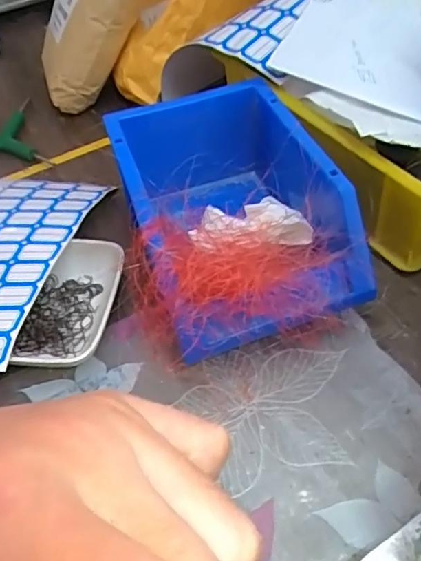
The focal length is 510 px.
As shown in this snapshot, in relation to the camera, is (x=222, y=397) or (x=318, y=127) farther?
(x=318, y=127)

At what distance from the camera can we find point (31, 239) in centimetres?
36.3

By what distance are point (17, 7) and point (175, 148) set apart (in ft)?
1.54

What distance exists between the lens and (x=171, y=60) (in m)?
0.44

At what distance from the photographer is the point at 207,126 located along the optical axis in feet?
1.24

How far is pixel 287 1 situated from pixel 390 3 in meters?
0.08

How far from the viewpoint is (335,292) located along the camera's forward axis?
0.962 feet

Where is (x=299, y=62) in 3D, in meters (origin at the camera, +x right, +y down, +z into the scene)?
(0.064, -0.156, 0.363)

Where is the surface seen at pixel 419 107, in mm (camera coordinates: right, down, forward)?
(141, -117, 340)

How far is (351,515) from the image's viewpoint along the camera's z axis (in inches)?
9.84

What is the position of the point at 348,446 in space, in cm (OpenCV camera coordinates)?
(7.4, 8.9, 27.4)

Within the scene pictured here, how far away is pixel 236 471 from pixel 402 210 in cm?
18.6

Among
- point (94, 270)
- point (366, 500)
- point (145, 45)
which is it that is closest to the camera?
point (366, 500)

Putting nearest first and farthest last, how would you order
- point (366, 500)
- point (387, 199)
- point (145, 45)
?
point (366, 500) → point (387, 199) → point (145, 45)

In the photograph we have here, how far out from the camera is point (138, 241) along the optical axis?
0.28 metres

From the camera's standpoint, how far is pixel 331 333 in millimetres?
318

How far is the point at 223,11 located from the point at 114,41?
0.11 metres

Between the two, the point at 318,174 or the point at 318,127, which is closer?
the point at 318,174

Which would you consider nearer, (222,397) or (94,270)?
(222,397)

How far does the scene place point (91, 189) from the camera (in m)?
0.42

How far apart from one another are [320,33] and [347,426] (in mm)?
277

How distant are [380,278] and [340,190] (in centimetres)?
8.3

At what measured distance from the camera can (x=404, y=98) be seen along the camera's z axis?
34.6 centimetres
